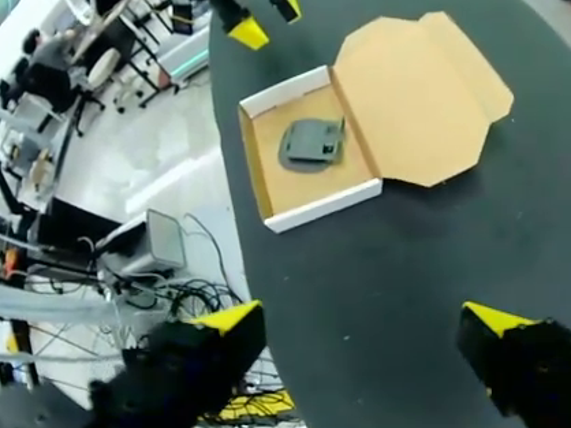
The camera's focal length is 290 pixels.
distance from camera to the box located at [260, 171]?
About 0.397m

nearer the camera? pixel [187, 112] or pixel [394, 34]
Pixel [394, 34]

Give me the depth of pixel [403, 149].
About 0.298m

